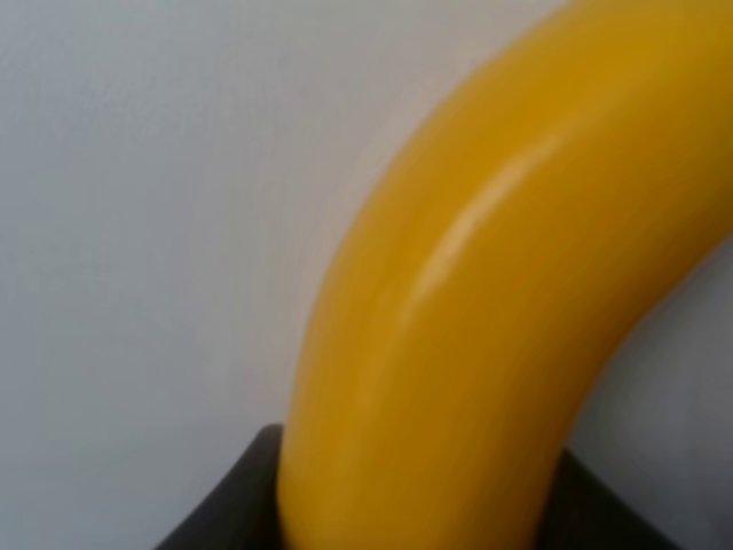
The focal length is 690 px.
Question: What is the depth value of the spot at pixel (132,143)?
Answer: About 10.2 cm.

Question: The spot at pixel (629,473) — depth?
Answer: About 11.8 cm.

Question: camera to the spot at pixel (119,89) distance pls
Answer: About 10.0 cm.

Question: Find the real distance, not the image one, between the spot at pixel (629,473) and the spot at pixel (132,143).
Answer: About 9.6 cm.

